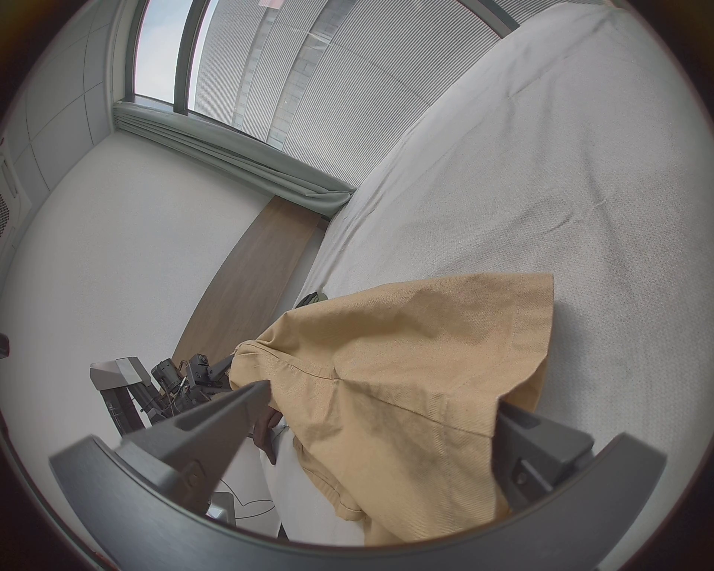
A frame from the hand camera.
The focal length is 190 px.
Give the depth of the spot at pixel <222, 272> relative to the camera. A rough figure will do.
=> ~946 millimetres
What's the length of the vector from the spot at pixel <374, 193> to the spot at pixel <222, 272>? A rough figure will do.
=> ~900 millimetres
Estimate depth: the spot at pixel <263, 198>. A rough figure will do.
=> ~1285 millimetres
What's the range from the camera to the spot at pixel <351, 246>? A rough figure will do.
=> ~587 millimetres
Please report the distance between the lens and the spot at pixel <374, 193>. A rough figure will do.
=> ~666 millimetres
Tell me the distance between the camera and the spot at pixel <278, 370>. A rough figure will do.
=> ~235 millimetres
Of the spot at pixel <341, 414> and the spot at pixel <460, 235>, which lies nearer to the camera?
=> the spot at pixel <341, 414>
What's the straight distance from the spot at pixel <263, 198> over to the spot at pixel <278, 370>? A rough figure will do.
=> ~1433 millimetres
